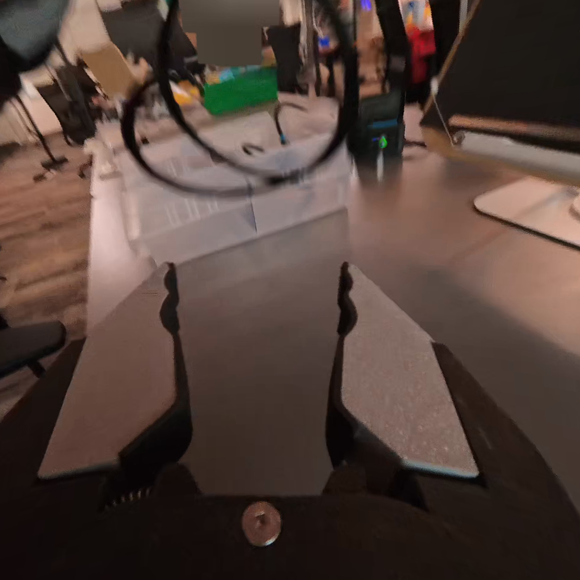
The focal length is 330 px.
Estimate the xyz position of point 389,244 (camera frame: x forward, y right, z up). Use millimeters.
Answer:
(384, 108, 50)

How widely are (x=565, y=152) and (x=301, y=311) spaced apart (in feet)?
0.79

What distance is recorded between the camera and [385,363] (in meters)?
0.09

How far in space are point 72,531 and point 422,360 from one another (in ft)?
0.26

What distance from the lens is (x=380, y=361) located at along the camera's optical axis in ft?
0.29

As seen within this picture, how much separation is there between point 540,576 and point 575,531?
11mm

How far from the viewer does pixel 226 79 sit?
3.866 feet

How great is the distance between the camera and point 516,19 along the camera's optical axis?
0.32 m

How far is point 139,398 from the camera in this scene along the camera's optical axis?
70mm

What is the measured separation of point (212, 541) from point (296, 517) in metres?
0.01

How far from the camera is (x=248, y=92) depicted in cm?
123.2

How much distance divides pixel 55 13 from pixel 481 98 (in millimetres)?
353

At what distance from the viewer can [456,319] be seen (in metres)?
0.28

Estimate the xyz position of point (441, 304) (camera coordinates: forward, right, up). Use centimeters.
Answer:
(29.8, 12.7, -1.3)

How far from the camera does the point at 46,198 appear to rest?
3422mm

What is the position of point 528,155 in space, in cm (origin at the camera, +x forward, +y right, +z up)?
(29.1, 19.0, 10.8)

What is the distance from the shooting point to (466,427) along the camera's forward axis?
7.2 cm

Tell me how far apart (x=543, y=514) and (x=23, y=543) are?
0.272 feet
